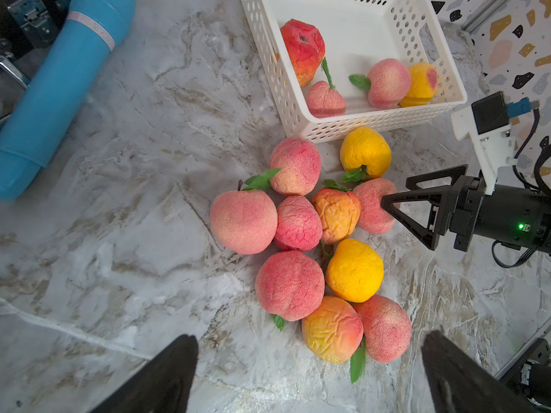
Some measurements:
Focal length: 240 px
Could you tell me the width of the speckled pink peach at pixel (x=289, y=279), in cm? Number only.
Answer: 7.2
Identify whichever of the speckled pink peach at pixel (x=289, y=279) and the white basket at pixel (x=368, y=26) lies farther from the camera.
Answer: white basket
